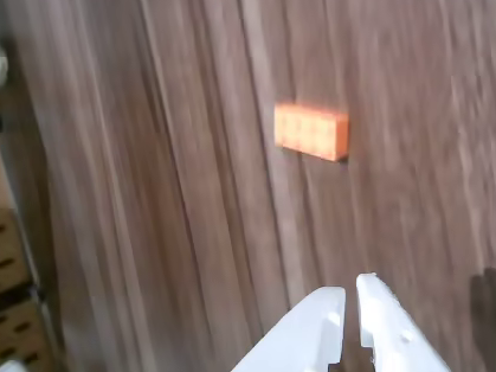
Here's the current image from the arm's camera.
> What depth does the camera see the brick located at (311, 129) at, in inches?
6.5 in.
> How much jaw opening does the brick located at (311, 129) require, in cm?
1.9 cm.
